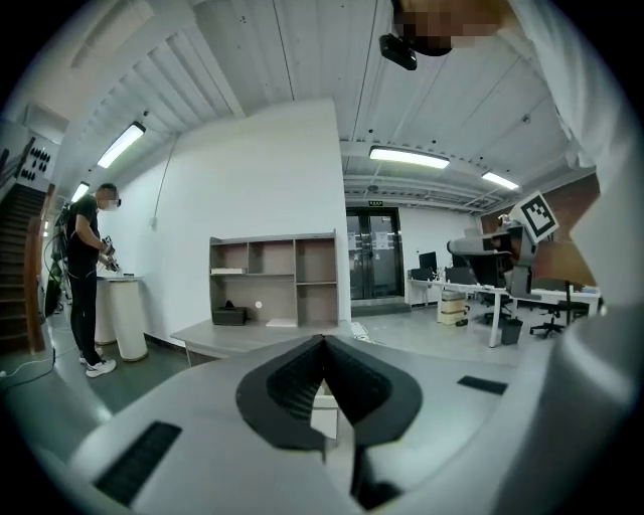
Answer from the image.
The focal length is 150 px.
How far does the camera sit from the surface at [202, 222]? 112.2 centimeters
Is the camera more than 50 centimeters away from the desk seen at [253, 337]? yes
